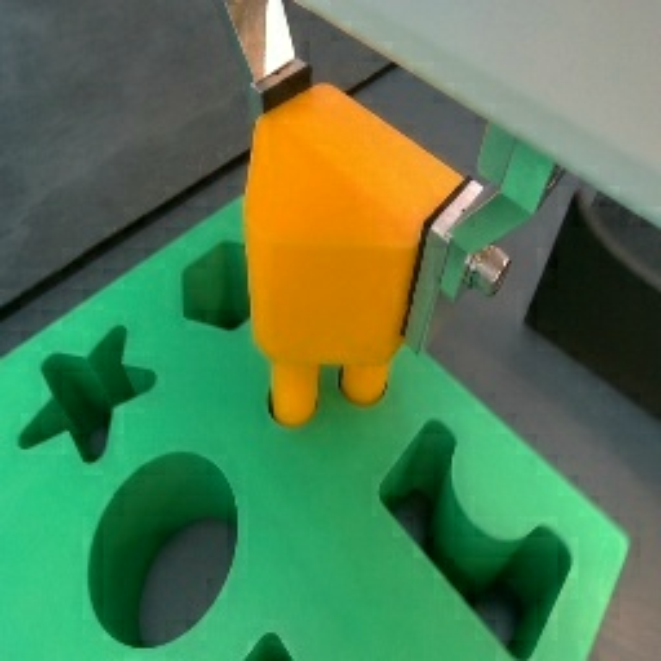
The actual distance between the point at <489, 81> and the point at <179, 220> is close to 28.5 cm.
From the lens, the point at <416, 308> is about 12.3 cm away.
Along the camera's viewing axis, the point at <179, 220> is 31.4 cm out.
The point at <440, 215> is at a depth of 11.1 cm.
